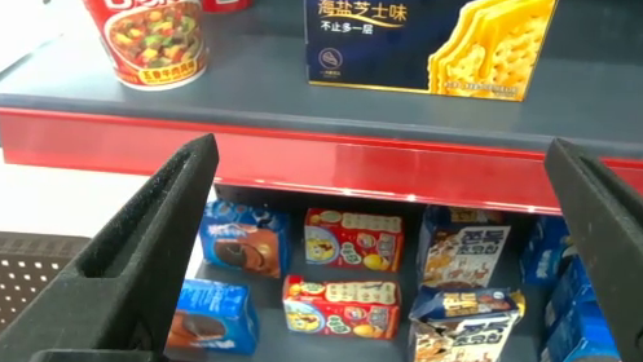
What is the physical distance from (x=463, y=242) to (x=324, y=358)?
0.799 ft

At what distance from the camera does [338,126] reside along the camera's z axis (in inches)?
11.90

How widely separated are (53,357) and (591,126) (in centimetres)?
33.2

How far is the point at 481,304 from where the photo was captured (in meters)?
0.460

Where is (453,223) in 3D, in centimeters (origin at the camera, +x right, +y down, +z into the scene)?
(17.6, 5.6, 54.9)

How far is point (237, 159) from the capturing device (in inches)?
12.84

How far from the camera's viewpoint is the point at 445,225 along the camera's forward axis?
0.548 m

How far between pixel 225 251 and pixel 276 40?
364 millimetres

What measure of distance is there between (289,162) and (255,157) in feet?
0.085

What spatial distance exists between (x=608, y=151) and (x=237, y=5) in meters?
0.367

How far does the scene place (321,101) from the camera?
1.048 feet

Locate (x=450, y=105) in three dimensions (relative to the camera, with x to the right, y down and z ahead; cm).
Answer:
(9.8, -5.7, 31.2)

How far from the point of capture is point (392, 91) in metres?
0.325

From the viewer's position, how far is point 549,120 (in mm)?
296

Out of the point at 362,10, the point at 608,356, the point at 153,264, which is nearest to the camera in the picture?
the point at 153,264

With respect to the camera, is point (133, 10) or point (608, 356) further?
point (608, 356)

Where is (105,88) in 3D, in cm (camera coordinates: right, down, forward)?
(-17.0, -7.3, 34.1)

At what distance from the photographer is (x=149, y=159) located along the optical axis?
343mm

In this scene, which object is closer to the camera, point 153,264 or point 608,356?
point 153,264

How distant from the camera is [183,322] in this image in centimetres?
55.3

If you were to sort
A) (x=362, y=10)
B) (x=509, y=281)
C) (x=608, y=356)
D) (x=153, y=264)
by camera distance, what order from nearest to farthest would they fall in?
1. (x=153, y=264)
2. (x=362, y=10)
3. (x=608, y=356)
4. (x=509, y=281)

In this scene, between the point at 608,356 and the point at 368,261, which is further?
the point at 368,261

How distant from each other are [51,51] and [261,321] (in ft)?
1.355
